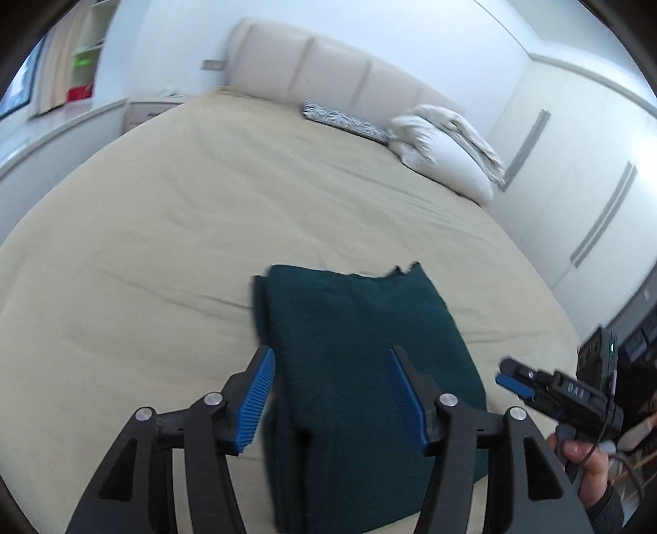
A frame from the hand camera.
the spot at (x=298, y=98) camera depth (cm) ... 141.8
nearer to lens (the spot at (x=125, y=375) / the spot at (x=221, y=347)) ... spot at (x=125, y=375)
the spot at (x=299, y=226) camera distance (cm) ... 37.9
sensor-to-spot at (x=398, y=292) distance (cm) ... 33.7
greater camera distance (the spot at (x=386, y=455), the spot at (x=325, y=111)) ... spot at (x=325, y=111)
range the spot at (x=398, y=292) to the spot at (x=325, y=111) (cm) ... 144.6
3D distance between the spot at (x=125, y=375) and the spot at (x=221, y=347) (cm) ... 9.3
